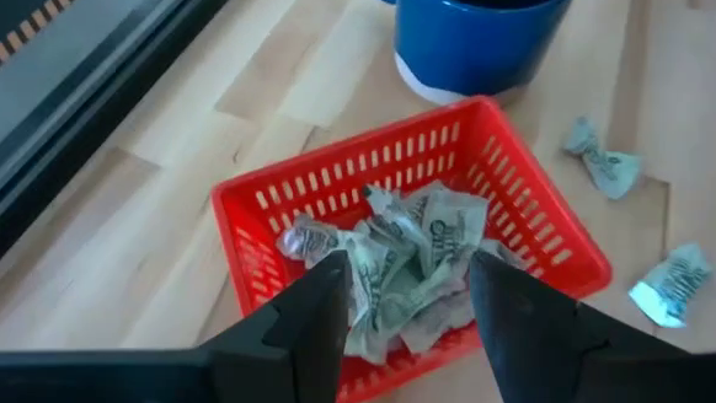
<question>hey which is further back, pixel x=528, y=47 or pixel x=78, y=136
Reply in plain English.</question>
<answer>Of pixel x=528, y=47 and pixel x=78, y=136, the one farther from the camera is pixel x=78, y=136.</answer>
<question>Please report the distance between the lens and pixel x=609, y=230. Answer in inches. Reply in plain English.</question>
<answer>The camera depth at pixel x=609, y=230 is 9.2 inches.</answer>
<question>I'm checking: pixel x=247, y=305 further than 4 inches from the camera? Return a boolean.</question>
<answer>true</answer>
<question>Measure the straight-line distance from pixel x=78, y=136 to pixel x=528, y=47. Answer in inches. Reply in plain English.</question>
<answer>From pixel x=78, y=136 to pixel x=528, y=47 it is 11.2 inches.</answer>
